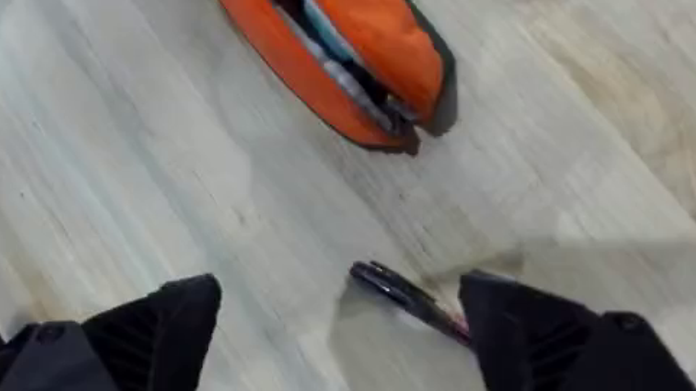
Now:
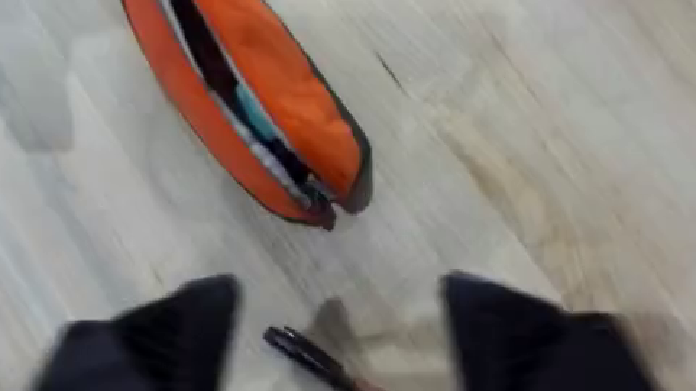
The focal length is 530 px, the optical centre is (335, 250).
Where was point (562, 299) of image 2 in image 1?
[688, 216]
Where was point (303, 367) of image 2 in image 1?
[393, 301]
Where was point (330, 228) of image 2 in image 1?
[414, 153]
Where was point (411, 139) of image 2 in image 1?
[501, 44]
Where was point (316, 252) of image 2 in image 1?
[399, 180]
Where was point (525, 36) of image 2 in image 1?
out of view
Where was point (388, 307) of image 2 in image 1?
[481, 235]
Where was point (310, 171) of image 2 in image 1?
[388, 91]
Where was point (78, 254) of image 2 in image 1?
[164, 199]
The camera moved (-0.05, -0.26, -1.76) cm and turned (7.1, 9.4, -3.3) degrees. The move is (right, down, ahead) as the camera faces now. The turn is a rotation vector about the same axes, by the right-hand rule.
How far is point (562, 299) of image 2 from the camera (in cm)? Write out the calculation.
Match in image 1: (688, 216)
Lens distortion: small
Corrected for the turn = (688, 216) rotated by (-7.1, -9.4, 3.3) degrees = (574, 298)
Parallax in x = 574 - 562 = 12 px
Pixels from centre = 574 - 335 = 239 px
Depth = (focal length * move right - pixels from centre * move ahead) / parallax = (530 * (-0.05) - 239 * (-1.76)) / 12 = (-26.5 - (-420.64)) / 12 = 394.14 / 12 = 32.8 cm
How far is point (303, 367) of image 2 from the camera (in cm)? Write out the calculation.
Match in image 1: (393, 301)
Lens distortion: small
Corrected for the turn = (393, 301) rotated by (-7.1, -9.4, 3.3) degrees = (301, 369)
Parallax in x = 301 - 303 = -2 px, too small to triangulate
Depth: about 34.0 cm
